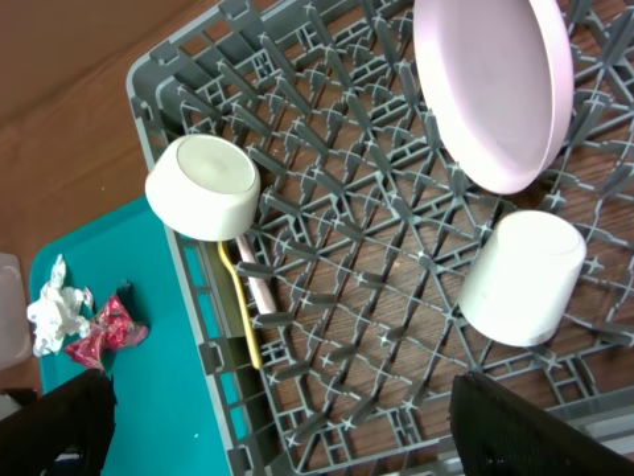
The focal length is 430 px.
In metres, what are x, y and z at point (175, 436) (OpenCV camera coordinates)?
(-0.166, 0.232, 0.489)

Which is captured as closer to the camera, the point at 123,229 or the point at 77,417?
the point at 77,417

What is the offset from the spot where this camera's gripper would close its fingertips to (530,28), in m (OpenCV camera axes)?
(0.141, -0.166, 0.184)

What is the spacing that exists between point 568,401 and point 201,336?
312 mm

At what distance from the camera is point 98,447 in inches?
3.33

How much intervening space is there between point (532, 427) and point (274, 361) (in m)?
0.395

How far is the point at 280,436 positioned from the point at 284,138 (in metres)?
0.318

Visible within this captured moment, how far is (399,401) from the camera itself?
1.342 feet

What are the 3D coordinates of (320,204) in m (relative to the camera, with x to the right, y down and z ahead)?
(0.003, -0.036, 0.463)

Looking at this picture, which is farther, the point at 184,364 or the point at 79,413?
the point at 184,364

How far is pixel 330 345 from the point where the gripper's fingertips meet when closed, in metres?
0.351

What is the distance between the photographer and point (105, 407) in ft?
0.288

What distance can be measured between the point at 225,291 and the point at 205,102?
0.754 ft

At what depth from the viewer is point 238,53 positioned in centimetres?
50.8

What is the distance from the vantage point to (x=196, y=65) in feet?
1.623

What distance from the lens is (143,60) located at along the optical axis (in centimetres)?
46.7

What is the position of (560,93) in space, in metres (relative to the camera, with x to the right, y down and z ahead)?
(0.138, -0.083, 0.255)

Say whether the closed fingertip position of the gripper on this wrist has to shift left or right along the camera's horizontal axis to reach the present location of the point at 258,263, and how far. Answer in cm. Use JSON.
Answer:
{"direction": "left", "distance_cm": 5.4}

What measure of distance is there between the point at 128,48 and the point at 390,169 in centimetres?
45.5

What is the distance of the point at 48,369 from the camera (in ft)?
1.849

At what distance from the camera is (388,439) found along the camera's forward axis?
1.329ft

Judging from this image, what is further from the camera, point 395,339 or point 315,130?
point 315,130

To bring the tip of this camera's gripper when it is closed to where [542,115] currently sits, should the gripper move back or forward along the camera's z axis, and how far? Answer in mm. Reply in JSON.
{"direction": "forward", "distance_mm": 195}

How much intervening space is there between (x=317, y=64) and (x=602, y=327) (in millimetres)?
369

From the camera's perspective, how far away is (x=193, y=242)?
43.4 cm

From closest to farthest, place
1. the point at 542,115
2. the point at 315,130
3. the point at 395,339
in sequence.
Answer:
the point at 542,115
the point at 395,339
the point at 315,130

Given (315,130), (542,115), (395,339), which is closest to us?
(542,115)
